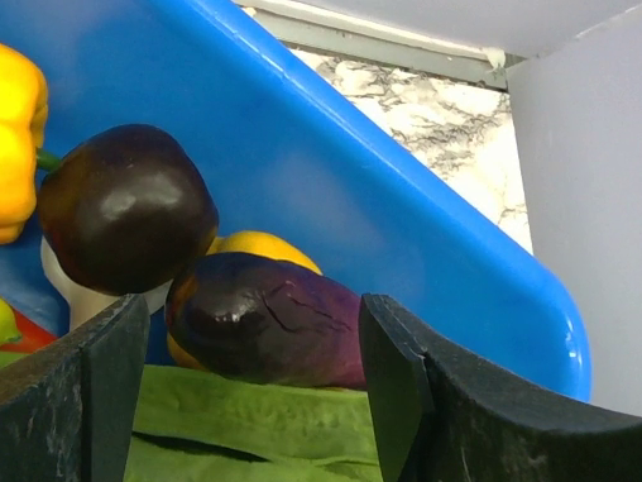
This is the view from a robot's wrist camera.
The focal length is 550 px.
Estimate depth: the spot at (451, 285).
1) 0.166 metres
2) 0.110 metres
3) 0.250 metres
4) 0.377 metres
3

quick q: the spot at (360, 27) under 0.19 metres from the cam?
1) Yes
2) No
2

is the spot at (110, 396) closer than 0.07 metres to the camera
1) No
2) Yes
1

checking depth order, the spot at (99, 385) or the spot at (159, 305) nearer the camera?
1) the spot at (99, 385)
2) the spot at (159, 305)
1

